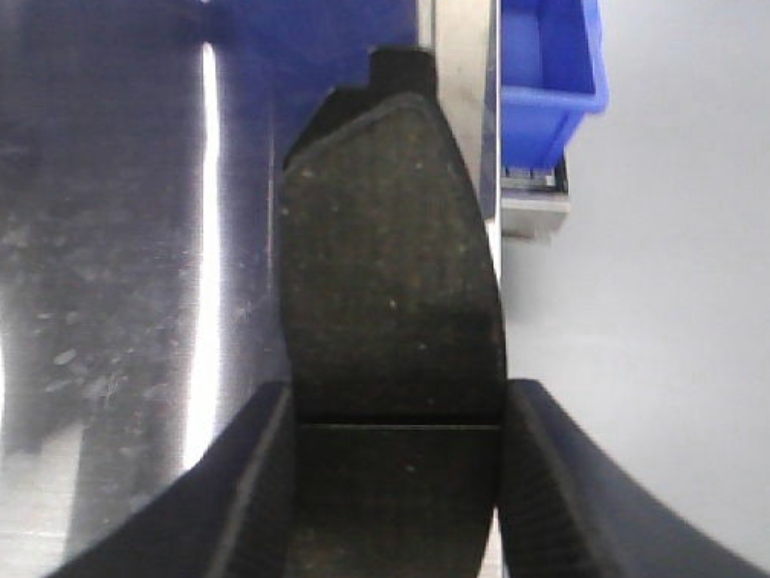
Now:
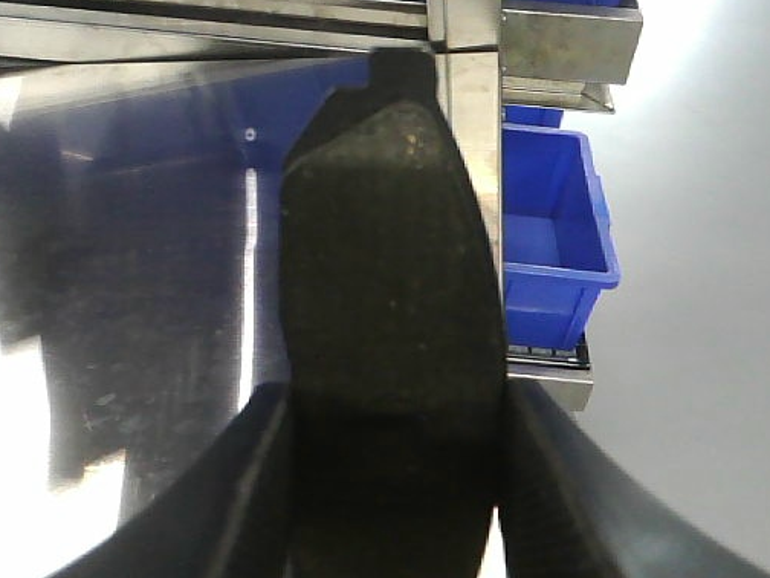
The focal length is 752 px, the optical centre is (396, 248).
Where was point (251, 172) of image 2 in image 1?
[207, 49]
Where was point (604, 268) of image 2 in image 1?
[591, 88]
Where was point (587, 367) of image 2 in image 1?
[564, 190]
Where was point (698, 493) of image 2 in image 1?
[658, 300]
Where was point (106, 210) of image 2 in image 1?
[37, 101]
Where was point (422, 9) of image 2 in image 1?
out of view
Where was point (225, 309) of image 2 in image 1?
[189, 244]
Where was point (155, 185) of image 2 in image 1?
[92, 67]
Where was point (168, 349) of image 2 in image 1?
[128, 294]
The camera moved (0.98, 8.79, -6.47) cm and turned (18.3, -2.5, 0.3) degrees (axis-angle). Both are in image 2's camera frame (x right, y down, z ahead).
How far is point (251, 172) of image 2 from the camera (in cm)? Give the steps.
In image 1: (207, 49)
Lens distortion: small
Without the rotation = (207, 49) rotated by (-18.3, 2.5, -0.3) degrees = (247, 295)
Shift in y = 295 - 172 = 123 px
Pixels from centre = 295 - 248 = 47 px
Depth = (focal length * move down - pixels from centre * move ahead) / shift = (752 * 8.79 - 47 * (-6.47)) / 123 = (6610.08 - (-304.09)) / 123 = 6914.17 / 123 = 56.2 cm
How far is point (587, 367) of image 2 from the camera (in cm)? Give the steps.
In image 1: (564, 190)
Lens distortion: small
Without the rotation = (564, 190) rotated by (-18.3, 2.5, -0.3) degrees = (604, 434)
Shift in y = 434 - 367 = 67 px
Pixels from centre = 434 - 248 = 186 px
Depth = (focal length * move down - pixels from centre * move ahead) / shift = (752 * 8.79 - 186 * (-6.47)) / 67 = (6610.08 - (-1203.42)) / 67 = 7813.5 / 67 = 116.6 cm
